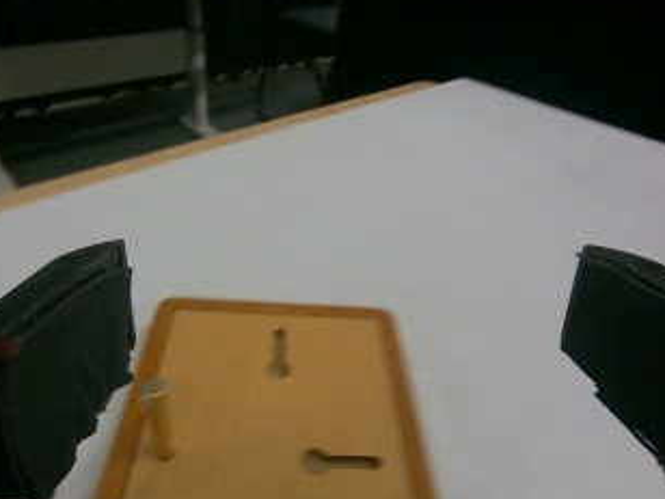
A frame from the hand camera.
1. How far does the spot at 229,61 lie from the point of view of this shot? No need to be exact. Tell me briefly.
Somewhere near 229 cm.
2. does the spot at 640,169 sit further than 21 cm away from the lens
yes
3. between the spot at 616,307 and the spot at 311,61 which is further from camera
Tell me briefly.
The spot at 311,61 is more distant.
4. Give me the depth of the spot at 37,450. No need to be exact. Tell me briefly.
Roughly 6 cm from the viewpoint.
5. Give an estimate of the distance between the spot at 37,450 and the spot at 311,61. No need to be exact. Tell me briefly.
Around 262 cm, point to point.
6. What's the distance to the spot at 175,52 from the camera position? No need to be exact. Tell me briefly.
Close to 178 cm.
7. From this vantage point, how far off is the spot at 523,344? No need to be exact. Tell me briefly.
27 cm.
